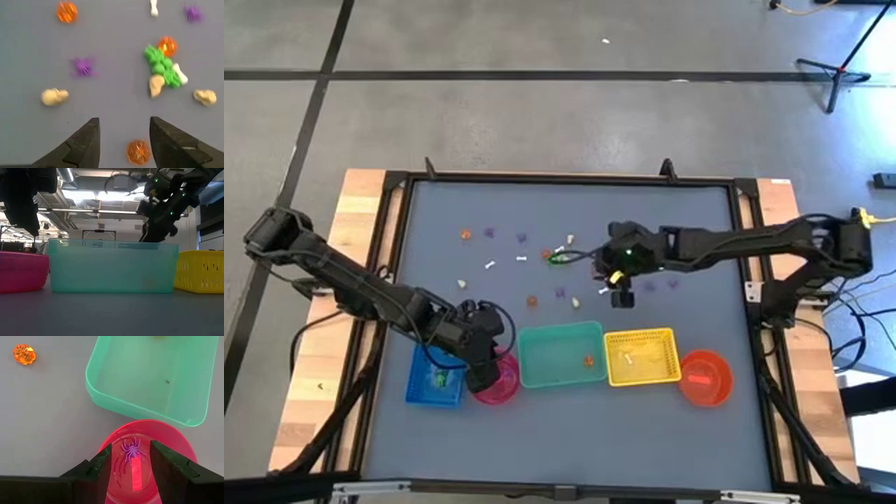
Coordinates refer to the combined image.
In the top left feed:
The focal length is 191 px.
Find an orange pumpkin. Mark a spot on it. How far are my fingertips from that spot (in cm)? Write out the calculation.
Where the fingertips would meet: pixel (123, 129), depth ≈ 10.9 cm
Orange pumpkin: pixel (138, 152), depth ≈ 18.2 cm
Forward = object depth - fingertip depth = 18.2 - 10.9 = 7.3 cm
Right of the fingertips ≈ 2.2 cm
Down from the fingertips ≈ 3.5 cm
Distance = √(forward² + right² + down²) = √(7.3² + 2.2² + 3.5²) = 8.4 cm
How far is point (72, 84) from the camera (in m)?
0.200
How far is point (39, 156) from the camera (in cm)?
17.3
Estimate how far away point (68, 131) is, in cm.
18.4
